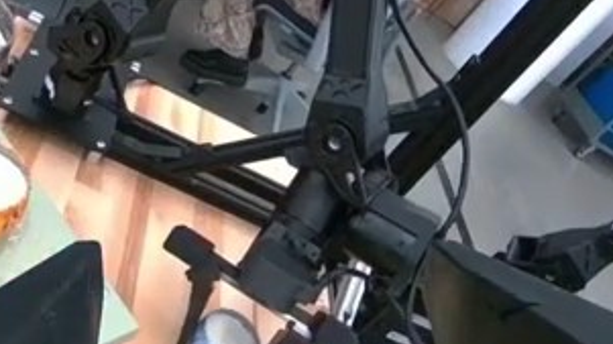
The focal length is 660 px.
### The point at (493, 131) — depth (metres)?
~4.156 metres

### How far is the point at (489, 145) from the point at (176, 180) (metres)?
~3.389 metres

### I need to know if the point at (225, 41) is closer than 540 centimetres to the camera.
yep

